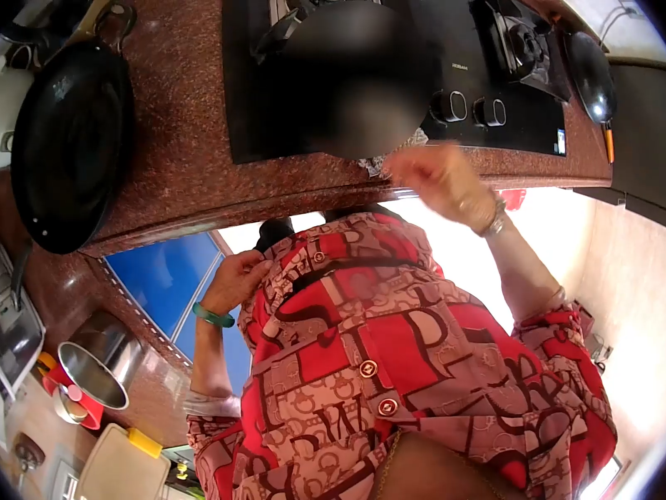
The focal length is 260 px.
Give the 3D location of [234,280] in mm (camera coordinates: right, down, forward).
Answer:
(-132, 41, 326)

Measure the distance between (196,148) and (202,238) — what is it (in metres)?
0.79

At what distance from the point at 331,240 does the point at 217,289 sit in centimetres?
16.6

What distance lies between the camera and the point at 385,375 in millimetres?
155

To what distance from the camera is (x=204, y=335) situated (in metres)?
0.29

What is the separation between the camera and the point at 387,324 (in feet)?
0.58

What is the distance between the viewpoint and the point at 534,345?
190 millimetres

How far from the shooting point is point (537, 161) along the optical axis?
0.42 m

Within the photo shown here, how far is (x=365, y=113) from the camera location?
1.020 feet

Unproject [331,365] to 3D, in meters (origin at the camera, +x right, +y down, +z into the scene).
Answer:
(-0.001, 0.081, 0.166)

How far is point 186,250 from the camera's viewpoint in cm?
102.3

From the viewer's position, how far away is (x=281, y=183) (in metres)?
0.35

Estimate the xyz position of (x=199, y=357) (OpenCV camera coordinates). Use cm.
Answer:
(-17.7, 14.4, 28.8)

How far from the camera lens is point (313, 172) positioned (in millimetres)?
358

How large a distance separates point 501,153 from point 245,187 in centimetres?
47.5

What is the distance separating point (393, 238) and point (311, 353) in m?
0.20

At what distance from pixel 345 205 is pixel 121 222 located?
1.207ft
